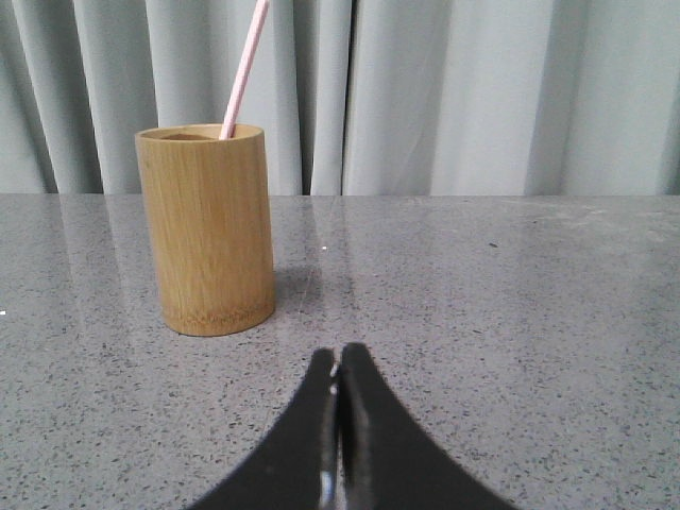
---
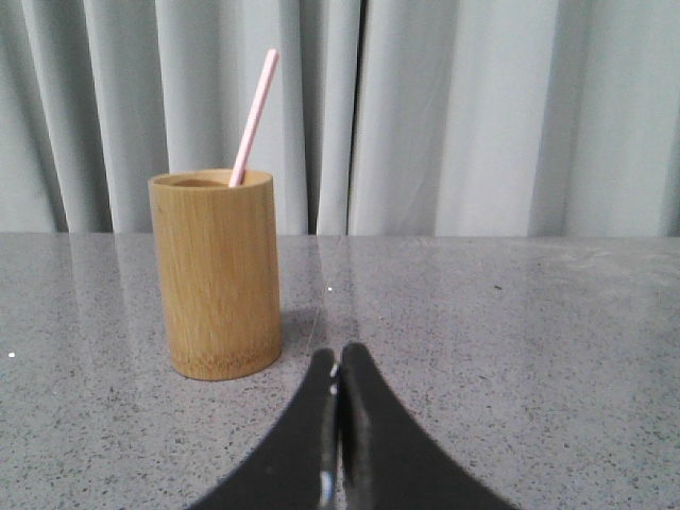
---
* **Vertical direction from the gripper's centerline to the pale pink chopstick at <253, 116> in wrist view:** up
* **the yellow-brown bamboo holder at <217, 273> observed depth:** 32.7 centimeters
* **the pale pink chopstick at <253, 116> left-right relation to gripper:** left
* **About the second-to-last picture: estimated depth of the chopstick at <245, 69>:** 37.2 centimeters
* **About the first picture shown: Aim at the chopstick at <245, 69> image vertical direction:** up
